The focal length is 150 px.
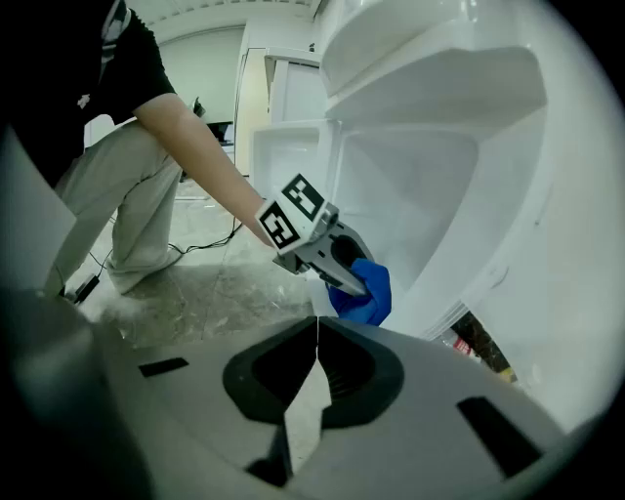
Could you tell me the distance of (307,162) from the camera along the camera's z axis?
13.86 inches

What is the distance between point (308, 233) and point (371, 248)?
28.6 centimetres

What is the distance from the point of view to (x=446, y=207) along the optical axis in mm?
215

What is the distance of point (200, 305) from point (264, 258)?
0.778 ft

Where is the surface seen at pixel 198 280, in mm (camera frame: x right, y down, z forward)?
(-327, 98, 350)

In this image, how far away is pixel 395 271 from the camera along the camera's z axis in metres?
0.352

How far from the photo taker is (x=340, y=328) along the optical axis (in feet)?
0.268

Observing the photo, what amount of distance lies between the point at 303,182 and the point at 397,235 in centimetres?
27.7

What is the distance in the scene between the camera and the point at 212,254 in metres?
0.455

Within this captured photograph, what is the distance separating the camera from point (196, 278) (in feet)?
1.159

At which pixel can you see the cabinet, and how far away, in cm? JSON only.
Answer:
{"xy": [430, 196], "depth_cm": 24.8}

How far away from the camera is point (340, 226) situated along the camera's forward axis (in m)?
0.236

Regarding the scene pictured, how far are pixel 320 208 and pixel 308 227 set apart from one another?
0.037m

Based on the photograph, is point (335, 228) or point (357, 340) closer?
point (357, 340)

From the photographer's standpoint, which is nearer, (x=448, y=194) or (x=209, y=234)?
(x=448, y=194)

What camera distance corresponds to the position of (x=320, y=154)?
27.8 centimetres

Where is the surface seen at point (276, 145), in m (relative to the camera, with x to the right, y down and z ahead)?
(-0.110, -0.298, 0.378)
